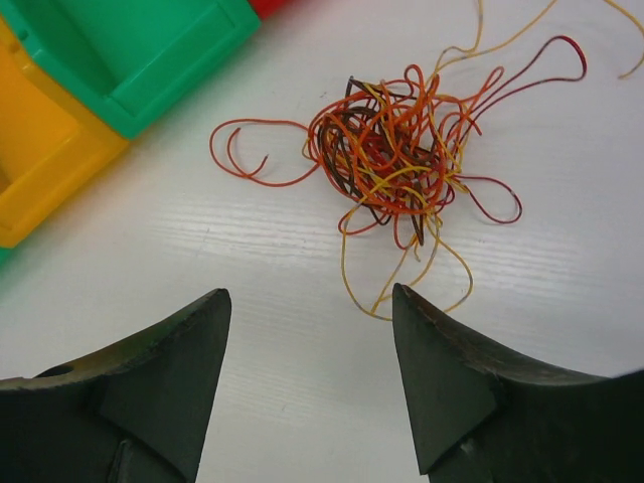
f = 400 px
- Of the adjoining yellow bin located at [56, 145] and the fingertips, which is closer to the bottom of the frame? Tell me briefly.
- The fingertips are closer to the bottom edge than the adjoining yellow bin located at [56, 145].
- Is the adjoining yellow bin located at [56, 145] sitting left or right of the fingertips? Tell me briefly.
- Left.
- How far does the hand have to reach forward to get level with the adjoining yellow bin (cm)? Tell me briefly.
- Approximately 13.9 centimeters.
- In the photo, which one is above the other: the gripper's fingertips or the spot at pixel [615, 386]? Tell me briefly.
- The gripper's fingertips appear above the spot at pixel [615, 386] in the photo.
